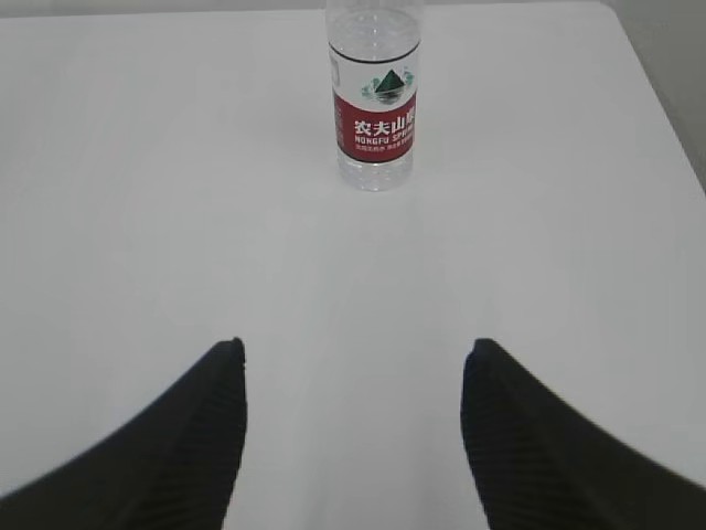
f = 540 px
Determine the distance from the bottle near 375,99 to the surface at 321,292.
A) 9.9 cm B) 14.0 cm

B)

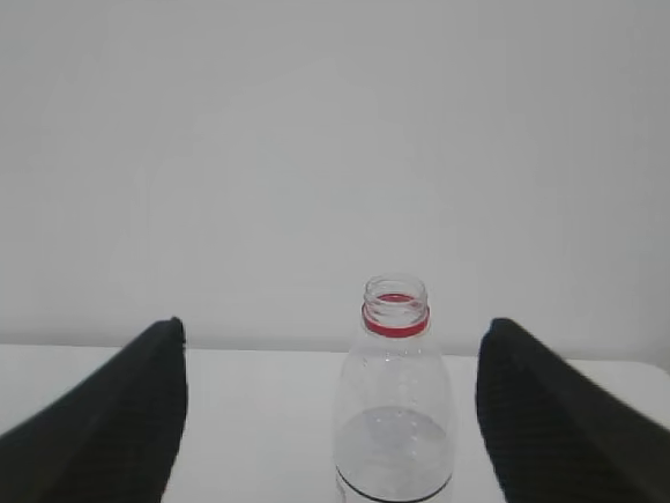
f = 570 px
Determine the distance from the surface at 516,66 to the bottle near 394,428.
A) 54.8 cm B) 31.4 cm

B)

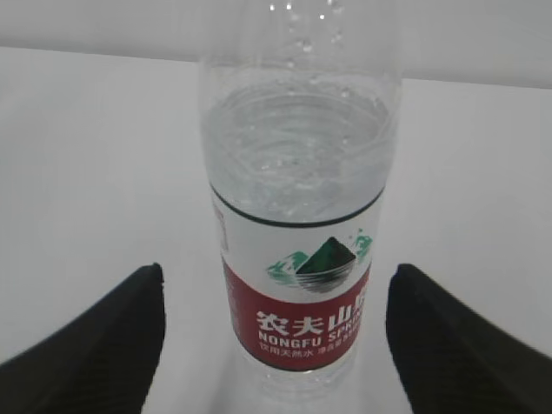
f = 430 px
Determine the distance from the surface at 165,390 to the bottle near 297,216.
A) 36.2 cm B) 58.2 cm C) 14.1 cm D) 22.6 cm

C)

